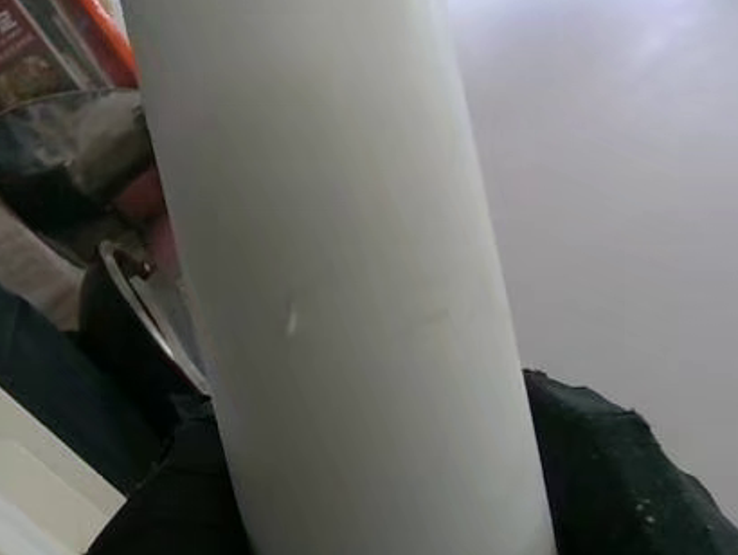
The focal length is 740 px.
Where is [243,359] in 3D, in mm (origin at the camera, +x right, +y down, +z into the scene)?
(-10, 7, 61)

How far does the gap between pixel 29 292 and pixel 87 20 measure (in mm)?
405

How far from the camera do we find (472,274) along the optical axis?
6.3 cm

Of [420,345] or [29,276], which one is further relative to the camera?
[29,276]

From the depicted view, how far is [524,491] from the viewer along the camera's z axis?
0.063 m

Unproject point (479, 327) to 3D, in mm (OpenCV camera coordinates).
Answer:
(9, 4, 62)

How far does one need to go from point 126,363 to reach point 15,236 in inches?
12.88

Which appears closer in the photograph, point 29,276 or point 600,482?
point 600,482

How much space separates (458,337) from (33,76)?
44.76 inches

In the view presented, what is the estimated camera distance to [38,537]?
431 millimetres

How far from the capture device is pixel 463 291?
6.2cm

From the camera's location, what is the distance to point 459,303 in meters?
0.061

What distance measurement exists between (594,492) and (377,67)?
0.136ft

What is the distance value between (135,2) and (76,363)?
2.646ft

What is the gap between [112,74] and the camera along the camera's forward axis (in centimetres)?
110.0

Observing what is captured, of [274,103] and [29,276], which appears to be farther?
[29,276]

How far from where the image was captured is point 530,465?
0.210ft

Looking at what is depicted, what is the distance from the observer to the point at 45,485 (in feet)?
1.571

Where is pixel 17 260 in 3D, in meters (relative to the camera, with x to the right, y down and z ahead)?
(-0.519, -0.025, 1.068)

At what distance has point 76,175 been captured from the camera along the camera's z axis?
1125 millimetres
